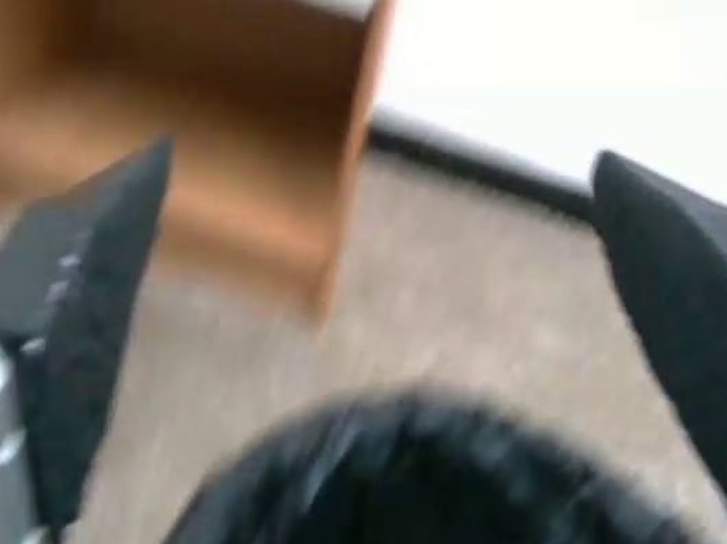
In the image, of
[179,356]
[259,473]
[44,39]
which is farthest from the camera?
[44,39]

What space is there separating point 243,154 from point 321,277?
0.158m

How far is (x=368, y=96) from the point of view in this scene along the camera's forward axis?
2.011 feet

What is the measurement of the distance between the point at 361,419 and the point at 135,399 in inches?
14.95

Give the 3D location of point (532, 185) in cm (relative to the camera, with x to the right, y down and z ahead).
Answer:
(24.7, -9.6, 98.7)

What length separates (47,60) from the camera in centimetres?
75.2

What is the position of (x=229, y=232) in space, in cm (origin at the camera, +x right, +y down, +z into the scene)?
(-13.7, -3.2, 68.5)

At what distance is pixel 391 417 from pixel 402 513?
0.036 meters

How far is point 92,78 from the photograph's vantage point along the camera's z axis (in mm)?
784

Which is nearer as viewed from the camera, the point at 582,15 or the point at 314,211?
the point at 314,211

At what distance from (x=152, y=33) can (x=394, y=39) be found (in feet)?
1.074

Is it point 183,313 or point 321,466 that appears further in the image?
point 183,313

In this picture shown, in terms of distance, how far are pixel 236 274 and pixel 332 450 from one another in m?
0.460

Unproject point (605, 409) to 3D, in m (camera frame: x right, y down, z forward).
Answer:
(0.272, 0.114, 0.782)

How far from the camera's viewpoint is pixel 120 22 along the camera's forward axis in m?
0.865

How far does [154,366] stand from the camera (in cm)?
62.6

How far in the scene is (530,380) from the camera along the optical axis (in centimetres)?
77.5

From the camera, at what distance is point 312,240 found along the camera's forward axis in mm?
704

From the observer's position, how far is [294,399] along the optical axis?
2.146ft

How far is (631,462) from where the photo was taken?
2.421ft

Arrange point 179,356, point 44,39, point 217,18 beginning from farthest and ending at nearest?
point 217,18, point 44,39, point 179,356

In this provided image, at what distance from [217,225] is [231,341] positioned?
91 millimetres

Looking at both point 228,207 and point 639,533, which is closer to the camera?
point 639,533
